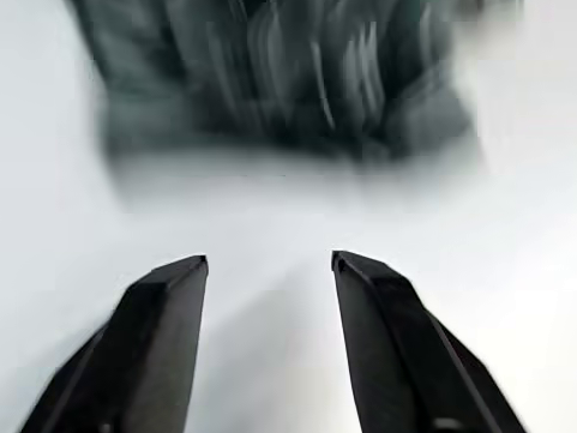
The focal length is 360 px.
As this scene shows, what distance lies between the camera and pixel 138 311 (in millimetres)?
66

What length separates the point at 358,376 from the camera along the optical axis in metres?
0.076

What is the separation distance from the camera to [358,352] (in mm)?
76

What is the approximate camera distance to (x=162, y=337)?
6.4cm

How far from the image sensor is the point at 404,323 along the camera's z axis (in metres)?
0.064

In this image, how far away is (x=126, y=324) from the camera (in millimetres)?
63

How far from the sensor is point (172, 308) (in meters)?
0.070
